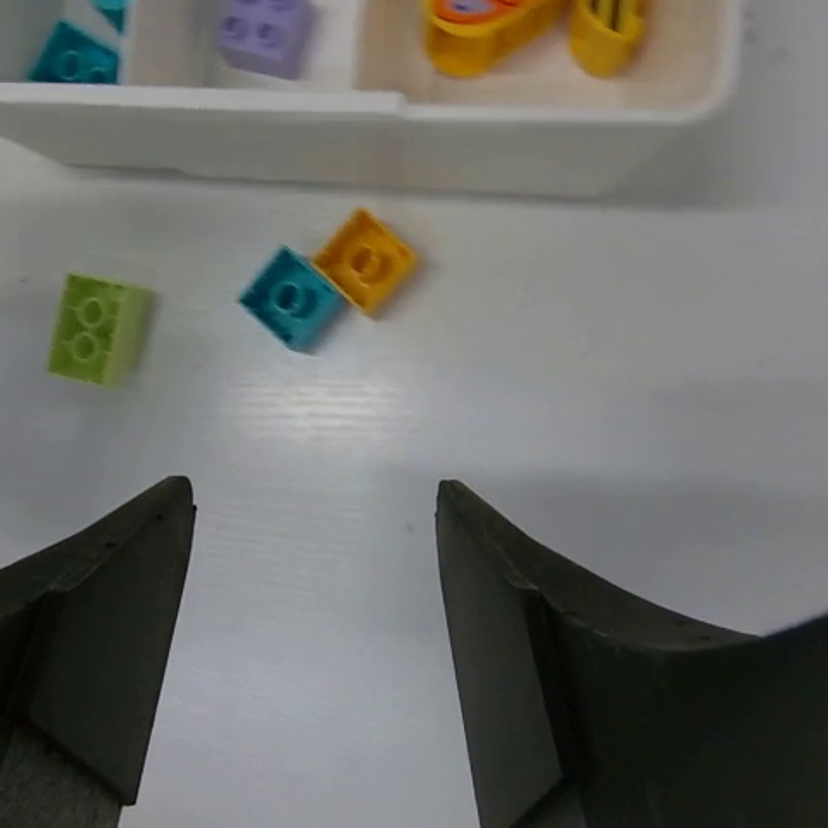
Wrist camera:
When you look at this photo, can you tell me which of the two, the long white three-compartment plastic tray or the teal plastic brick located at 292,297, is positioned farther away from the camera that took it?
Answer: the teal plastic brick
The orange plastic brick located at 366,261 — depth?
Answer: about 0.283m
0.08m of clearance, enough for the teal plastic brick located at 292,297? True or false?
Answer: true
